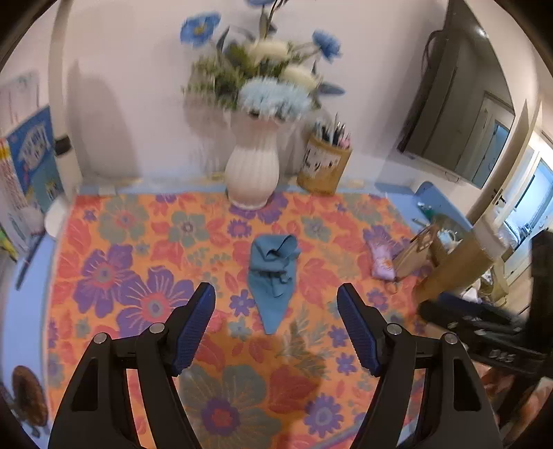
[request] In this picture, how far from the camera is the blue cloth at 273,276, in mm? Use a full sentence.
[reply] The camera is separated from the blue cloth at 273,276 by 274 millimetres.
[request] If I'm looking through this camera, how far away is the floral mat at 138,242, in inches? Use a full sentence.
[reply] The range from the camera to the floral mat at 138,242 is 10.7 inches.
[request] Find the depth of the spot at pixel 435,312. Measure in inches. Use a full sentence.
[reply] The estimated depth of the spot at pixel 435,312 from the camera is 5.1 inches.
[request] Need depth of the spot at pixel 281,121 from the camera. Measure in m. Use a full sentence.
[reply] From where the picture was taken, the spot at pixel 281,121 is about 0.266 metres away.
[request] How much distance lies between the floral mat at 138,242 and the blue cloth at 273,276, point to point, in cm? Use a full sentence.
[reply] The blue cloth at 273,276 lies at a distance from the floral mat at 138,242 of about 20.5 centimetres.
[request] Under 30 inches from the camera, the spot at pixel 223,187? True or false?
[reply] True
